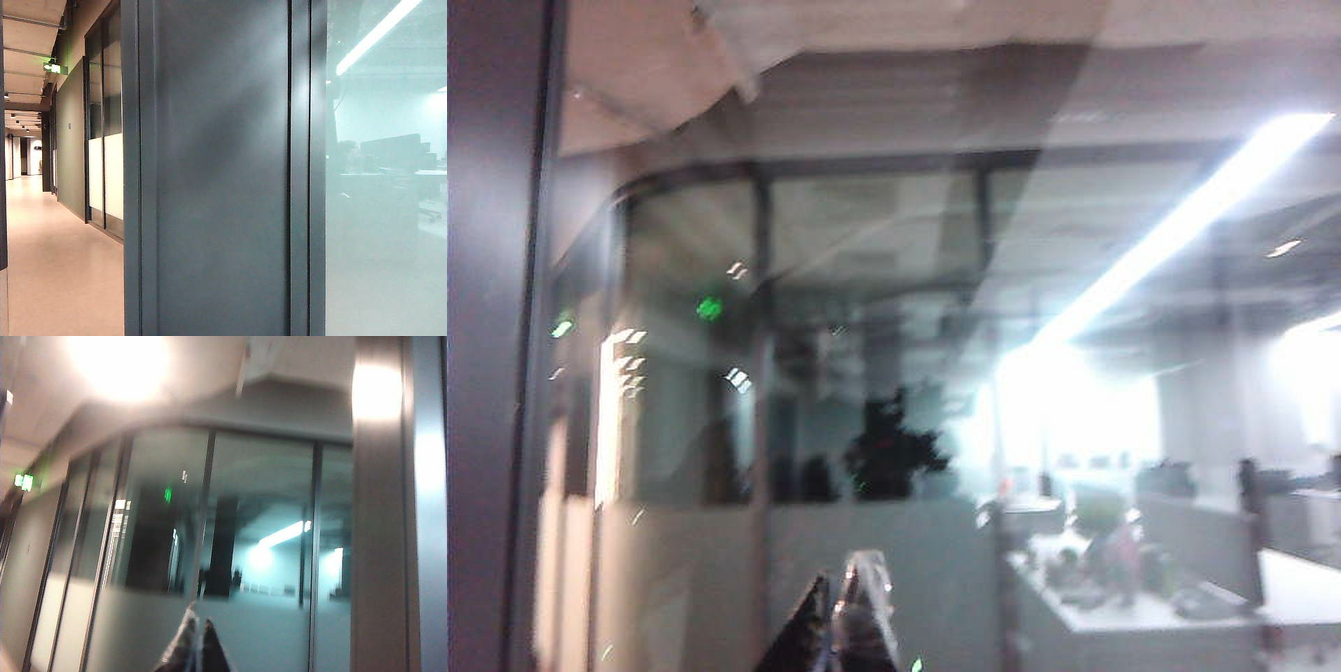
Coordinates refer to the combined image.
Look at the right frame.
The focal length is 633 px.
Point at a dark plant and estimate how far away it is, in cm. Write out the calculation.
Pixel: (891, 452)
Edges: (865, 422), (914, 489)
Size in the image = √((914 − 865)² + (489 − 422)²) = 83 px
Real size ≈ 33.5 cm
Depth = focal length × real size ÷ size in the image = 633 × 33.5 ÷ 83 = 255.5 cm
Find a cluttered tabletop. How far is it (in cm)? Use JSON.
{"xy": [1117, 588], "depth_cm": 242.2}
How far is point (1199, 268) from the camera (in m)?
2.630
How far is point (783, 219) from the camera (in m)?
2.765
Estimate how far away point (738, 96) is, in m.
2.076
